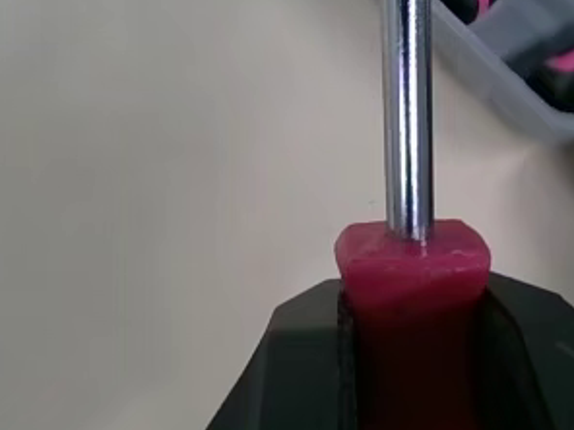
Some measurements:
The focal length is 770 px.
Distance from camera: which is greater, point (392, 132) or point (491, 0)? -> point (491, 0)
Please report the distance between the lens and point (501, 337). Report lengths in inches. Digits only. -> 3.1
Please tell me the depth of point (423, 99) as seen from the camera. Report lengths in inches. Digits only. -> 3.4
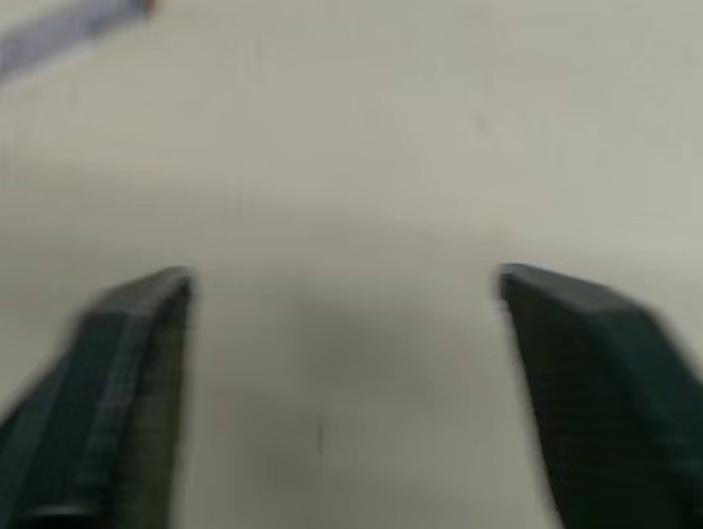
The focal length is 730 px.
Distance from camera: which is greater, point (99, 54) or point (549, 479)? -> point (99, 54)
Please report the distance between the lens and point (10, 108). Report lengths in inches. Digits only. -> 8.2
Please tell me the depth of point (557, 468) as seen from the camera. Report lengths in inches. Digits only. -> 3.4
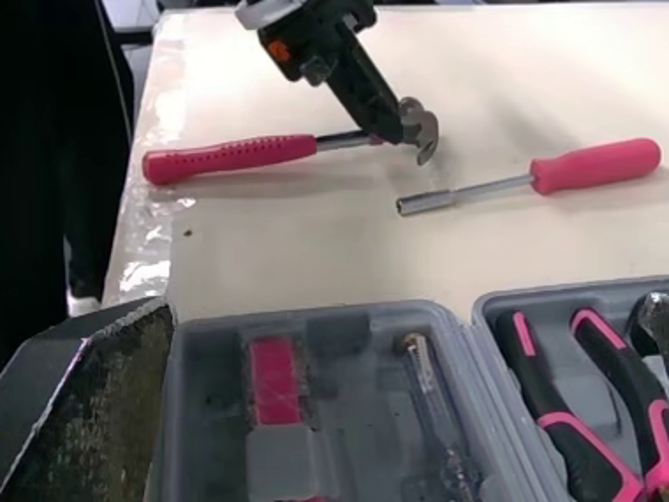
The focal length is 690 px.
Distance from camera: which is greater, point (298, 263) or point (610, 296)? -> point (298, 263)
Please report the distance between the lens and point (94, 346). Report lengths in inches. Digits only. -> 2.9
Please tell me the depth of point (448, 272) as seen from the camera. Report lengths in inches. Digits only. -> 13.2
